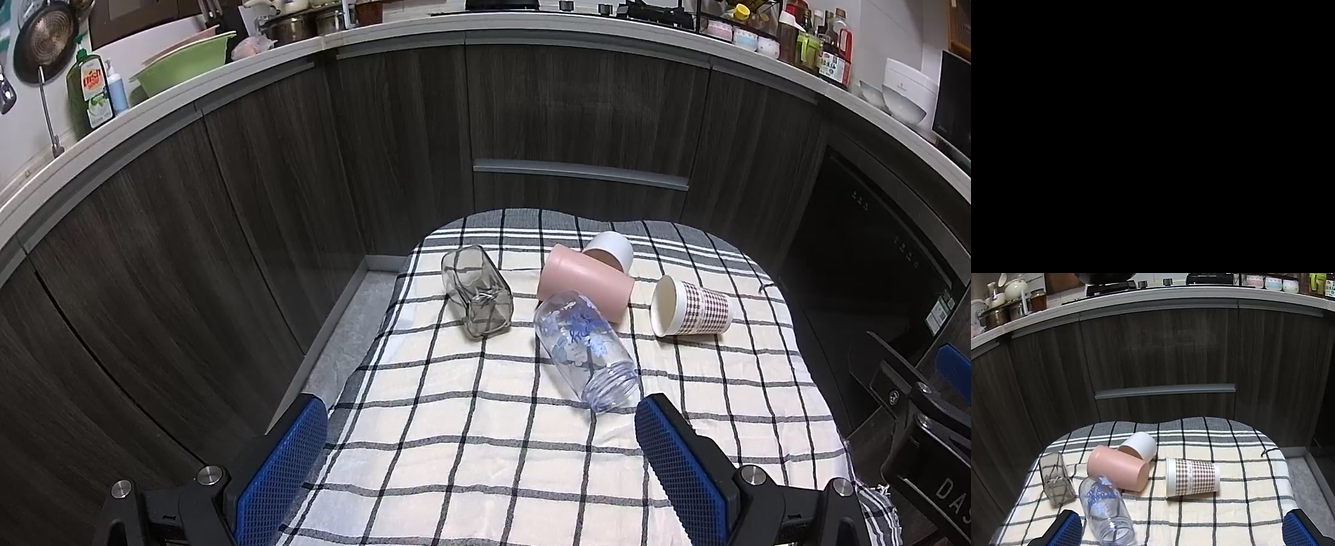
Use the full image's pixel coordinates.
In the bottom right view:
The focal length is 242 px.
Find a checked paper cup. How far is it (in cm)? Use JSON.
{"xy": [1192, 478], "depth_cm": 40.9}
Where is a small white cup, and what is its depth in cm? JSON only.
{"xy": [1138, 445], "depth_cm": 47.3}
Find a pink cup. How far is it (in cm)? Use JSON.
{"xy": [1117, 467], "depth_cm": 43.0}
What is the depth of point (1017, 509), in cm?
41.1
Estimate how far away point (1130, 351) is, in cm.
87.0
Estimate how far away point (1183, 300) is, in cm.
75.1
